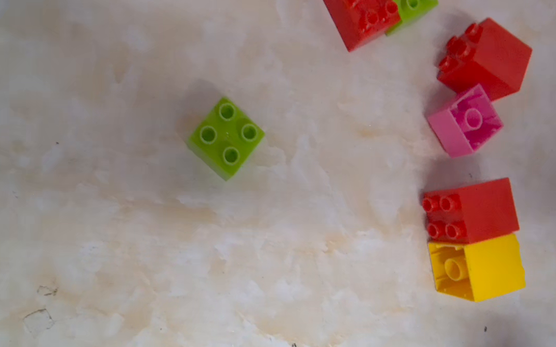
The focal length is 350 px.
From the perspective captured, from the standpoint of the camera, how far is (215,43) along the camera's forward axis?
21.6 cm

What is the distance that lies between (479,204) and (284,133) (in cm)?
12.4

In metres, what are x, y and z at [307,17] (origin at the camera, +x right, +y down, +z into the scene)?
(0.018, -0.095, 0.237)

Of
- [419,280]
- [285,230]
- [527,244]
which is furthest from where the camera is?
[527,244]

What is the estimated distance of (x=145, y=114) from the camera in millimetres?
198

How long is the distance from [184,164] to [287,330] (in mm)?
111

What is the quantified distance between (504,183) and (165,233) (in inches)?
8.15

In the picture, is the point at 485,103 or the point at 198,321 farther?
the point at 485,103

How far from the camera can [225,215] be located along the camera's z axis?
0.205 meters

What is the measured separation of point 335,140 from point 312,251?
69 millimetres

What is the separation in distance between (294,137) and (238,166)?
49 mm

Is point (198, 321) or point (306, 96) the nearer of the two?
point (198, 321)

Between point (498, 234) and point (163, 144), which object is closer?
point (163, 144)

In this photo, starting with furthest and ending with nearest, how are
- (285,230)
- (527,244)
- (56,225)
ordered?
(527,244) > (285,230) > (56,225)

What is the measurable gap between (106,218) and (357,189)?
155 mm

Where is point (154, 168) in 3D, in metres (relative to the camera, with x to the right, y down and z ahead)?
(-0.072, -0.003, 0.196)

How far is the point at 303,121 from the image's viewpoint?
22.7 centimetres

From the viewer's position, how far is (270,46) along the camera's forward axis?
0.226 meters

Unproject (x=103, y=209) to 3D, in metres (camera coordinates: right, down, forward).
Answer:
(-0.097, 0.019, 0.185)

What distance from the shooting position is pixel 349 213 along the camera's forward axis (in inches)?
9.04

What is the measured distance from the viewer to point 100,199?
0.606 ft

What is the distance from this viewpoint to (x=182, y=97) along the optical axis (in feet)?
0.674

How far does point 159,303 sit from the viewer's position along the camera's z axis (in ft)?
0.616
